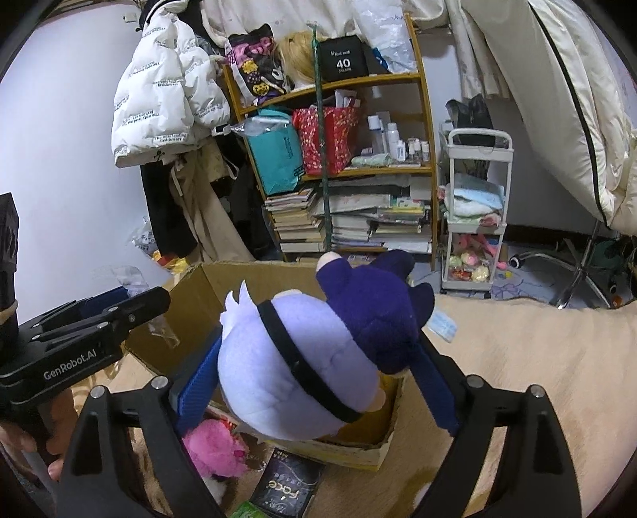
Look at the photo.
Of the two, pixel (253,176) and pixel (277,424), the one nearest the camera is pixel (277,424).
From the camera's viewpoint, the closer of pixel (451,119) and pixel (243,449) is pixel (243,449).
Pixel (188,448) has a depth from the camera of 14.3 centimeters.
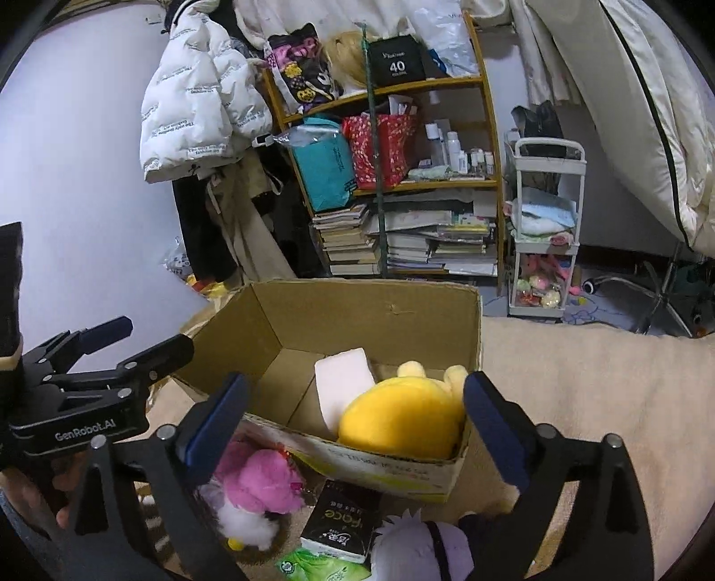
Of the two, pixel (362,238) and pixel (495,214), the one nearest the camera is pixel (495,214).
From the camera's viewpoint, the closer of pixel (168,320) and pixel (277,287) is pixel (277,287).
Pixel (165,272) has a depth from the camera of 102.8 centimeters.
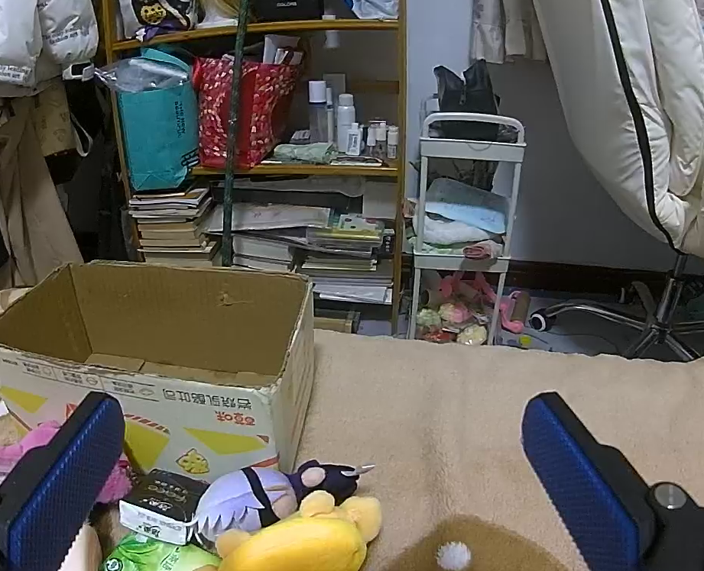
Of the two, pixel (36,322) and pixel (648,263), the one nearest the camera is pixel (36,322).
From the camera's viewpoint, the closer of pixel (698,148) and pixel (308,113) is pixel (698,148).
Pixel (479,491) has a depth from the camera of 32.2 centimeters.
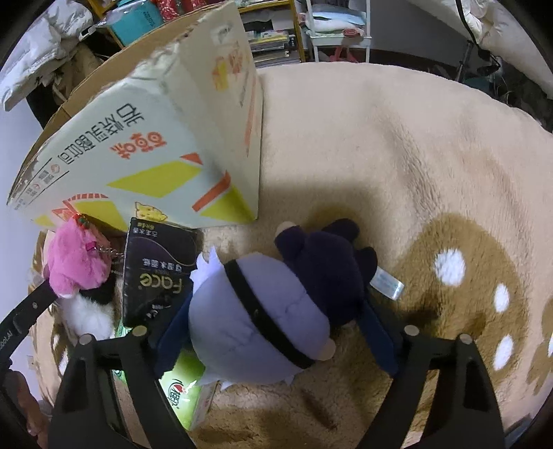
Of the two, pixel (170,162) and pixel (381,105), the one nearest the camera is pixel (170,162).
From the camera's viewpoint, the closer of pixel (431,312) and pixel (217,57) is pixel (217,57).
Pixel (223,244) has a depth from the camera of 13.8 centimeters.
